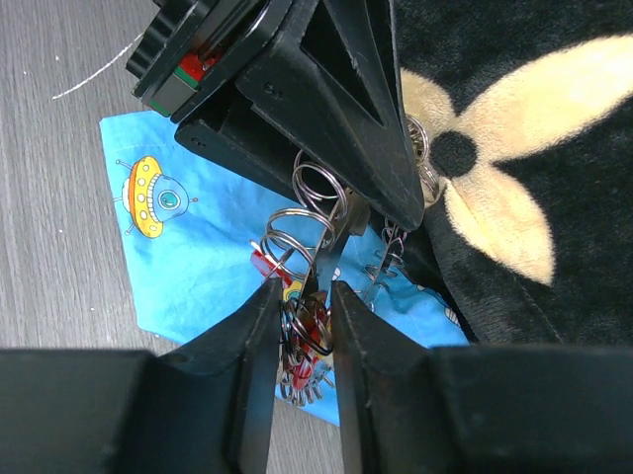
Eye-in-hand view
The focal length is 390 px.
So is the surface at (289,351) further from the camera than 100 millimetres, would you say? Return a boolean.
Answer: true
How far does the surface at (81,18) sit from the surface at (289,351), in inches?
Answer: About 11.8 inches apart.
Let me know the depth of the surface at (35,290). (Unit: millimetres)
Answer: It's roughly 246 millimetres from the lens.
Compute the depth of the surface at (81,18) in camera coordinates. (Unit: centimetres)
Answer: Depth: 28.3 centimetres.
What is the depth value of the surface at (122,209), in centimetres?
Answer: I'd estimate 25.3 centimetres.
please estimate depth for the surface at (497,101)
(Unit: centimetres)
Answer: I'd say 16.2 centimetres.
